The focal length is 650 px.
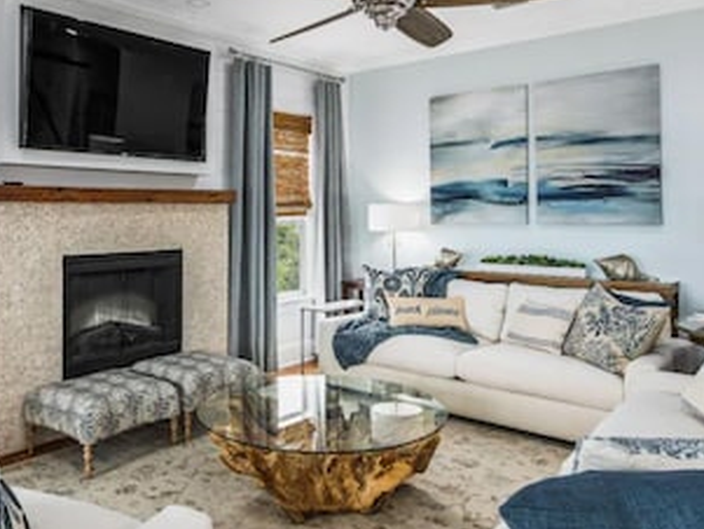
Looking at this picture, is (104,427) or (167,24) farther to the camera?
(167,24)

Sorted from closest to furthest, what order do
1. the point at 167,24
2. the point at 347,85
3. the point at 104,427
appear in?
1. the point at 104,427
2. the point at 167,24
3. the point at 347,85

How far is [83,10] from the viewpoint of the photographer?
3602 mm

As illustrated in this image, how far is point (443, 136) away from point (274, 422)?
3.09 m

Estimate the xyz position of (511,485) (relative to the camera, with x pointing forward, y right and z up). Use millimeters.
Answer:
(3066, 673, -963)

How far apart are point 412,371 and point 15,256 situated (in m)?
2.38

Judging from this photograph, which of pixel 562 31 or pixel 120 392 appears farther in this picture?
pixel 562 31

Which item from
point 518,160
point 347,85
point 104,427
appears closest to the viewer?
point 104,427

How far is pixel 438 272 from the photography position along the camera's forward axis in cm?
462

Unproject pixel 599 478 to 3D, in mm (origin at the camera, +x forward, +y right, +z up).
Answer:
(1148, 391, -342)

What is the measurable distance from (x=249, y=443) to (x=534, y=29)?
3.55 m

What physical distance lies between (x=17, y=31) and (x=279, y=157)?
2.40 meters

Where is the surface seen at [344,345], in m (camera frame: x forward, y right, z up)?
(4.29, -0.07, -0.51)

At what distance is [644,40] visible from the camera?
439cm

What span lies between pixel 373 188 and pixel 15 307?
10.6 feet

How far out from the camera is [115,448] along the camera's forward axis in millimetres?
3377

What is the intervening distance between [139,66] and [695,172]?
11.4 feet

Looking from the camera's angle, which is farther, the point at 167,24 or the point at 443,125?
the point at 443,125

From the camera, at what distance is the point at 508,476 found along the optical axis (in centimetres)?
319

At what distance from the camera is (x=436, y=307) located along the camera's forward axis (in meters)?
4.30

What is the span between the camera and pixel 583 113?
4577 mm

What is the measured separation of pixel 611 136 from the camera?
4.51 m

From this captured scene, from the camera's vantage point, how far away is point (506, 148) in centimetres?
490
